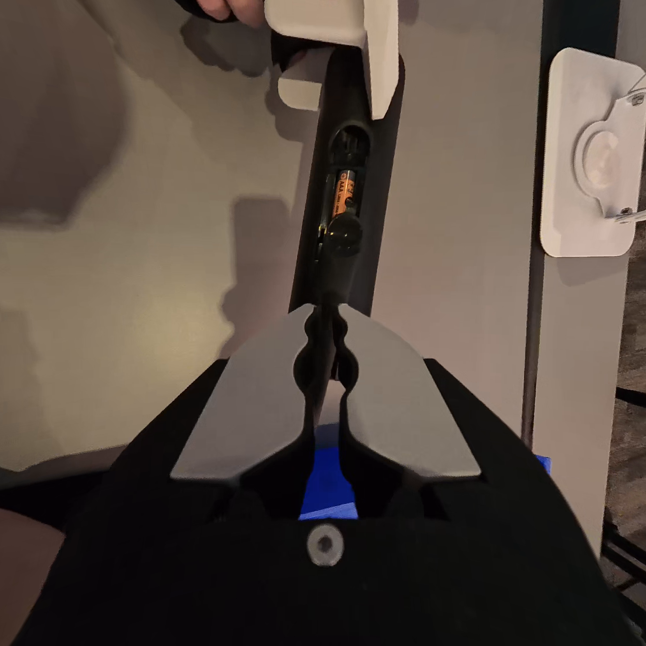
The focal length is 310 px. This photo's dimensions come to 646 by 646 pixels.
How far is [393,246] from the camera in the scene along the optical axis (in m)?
0.315

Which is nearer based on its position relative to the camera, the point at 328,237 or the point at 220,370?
the point at 220,370

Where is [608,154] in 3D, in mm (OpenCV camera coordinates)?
(342, -201, 370)

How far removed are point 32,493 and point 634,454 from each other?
2.450m

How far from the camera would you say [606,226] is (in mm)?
394

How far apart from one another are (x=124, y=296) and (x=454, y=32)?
1.287 feet

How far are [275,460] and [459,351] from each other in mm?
331

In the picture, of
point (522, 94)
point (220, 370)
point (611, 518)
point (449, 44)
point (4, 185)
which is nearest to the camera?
point (220, 370)

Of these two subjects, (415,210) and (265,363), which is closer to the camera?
(265,363)

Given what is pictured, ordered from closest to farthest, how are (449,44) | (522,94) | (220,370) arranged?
(220,370) → (449,44) → (522,94)

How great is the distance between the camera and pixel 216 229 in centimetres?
26.5

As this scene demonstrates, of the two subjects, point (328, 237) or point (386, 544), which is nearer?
point (386, 544)

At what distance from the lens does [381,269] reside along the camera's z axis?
0.314 meters

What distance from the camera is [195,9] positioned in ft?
0.612

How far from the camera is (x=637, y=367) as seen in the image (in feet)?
5.219

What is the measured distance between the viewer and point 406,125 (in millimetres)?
304

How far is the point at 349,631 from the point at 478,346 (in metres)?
0.366

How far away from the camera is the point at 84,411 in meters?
0.253

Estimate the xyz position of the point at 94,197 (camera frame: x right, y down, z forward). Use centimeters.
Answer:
(-17.0, -9.3, 23.8)

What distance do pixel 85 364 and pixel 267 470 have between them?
0.826 feet

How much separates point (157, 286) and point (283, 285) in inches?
4.04

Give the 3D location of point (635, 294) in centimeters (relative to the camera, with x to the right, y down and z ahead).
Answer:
(155.0, -13.8, 152.4)

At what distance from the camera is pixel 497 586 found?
1.76 inches
